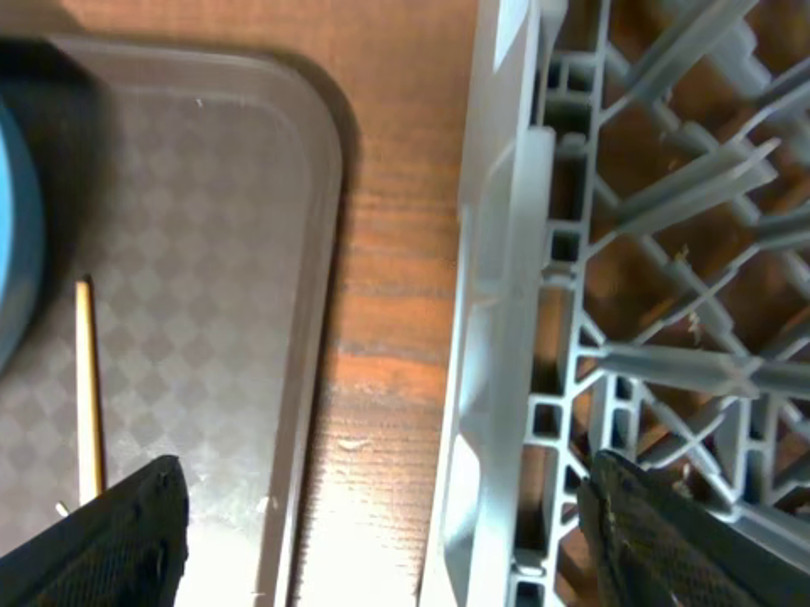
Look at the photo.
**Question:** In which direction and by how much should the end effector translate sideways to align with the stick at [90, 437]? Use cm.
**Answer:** Looks like 12.2 cm to the left.

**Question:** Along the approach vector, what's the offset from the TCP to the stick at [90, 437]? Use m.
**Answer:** Still 0.114 m.

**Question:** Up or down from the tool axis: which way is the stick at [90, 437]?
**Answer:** It's down.

